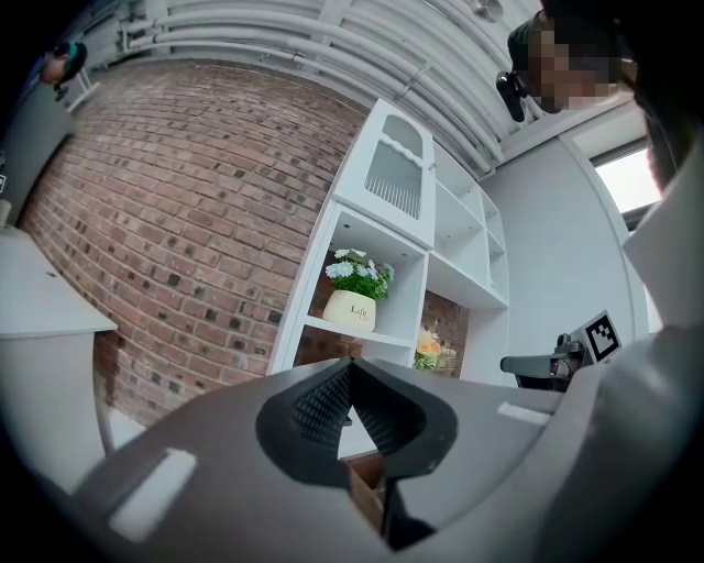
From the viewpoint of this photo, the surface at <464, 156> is 111 cm away.
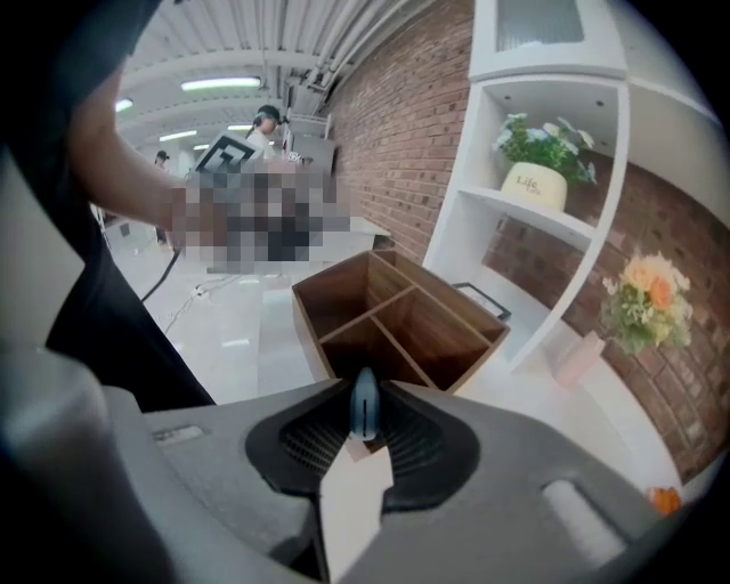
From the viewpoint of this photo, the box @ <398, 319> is 19 cm away.
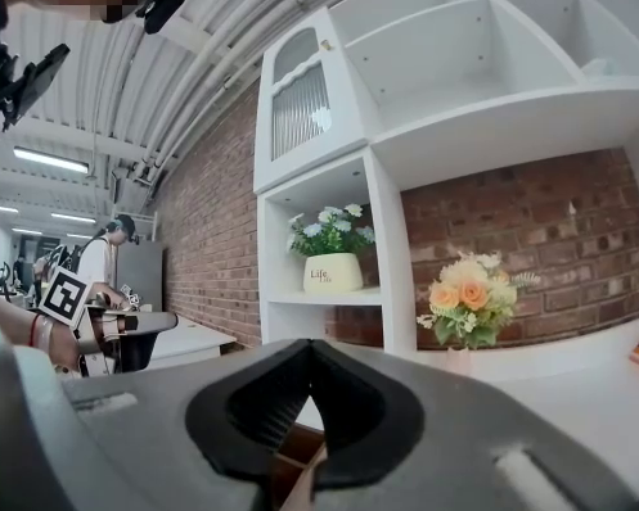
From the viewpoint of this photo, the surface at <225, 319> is 107 cm away.
